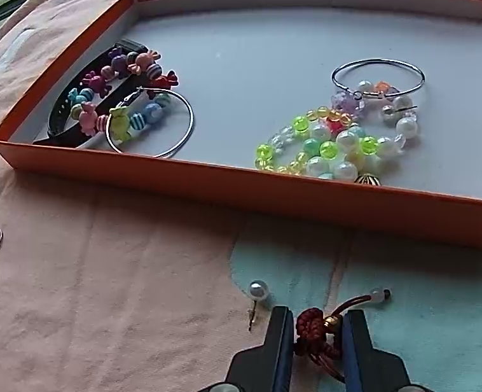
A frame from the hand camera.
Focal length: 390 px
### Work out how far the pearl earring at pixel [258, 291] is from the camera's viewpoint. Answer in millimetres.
~140 millimetres

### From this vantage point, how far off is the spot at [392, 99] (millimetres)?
~176 millimetres

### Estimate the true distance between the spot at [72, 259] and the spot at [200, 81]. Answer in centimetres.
~13.0 centimetres

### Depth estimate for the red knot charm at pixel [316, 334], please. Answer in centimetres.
~12.0 centimetres

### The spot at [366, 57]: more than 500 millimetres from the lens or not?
no

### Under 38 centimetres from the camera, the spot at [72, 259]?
yes

